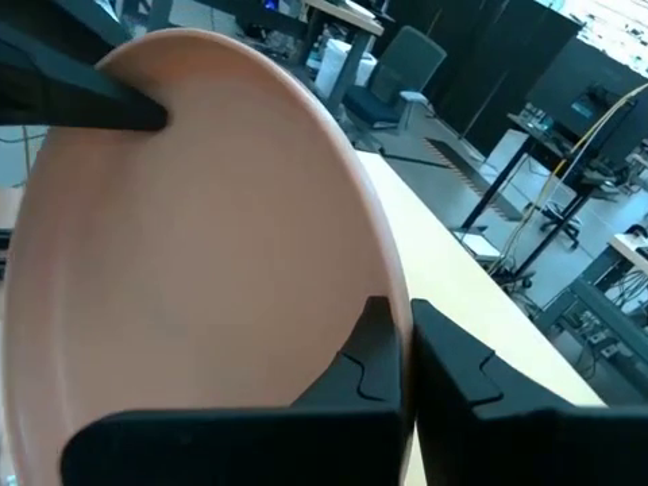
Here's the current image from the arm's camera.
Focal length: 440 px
**Measure the straight-line distance from the point at [489, 332] to the point at [41, 436].
A) 92 centimetres B) 47 centimetres**
A

**Given 10 centimetres, is the point at [189, 326] nearer the camera than that?
A) No B) Yes**
A

**Check whether the distance from the camera to the point at [89, 236] is below 35 centimetres.
A) Yes B) No**
A

**The point at [89, 236] from the point at [189, 326], distance?
A) 6 centimetres B) 12 centimetres**
A

**Tell me how far it is between the point at [257, 262] and the point at [251, 398]. In centimetres, please. Roughly is fine.**
5 centimetres.

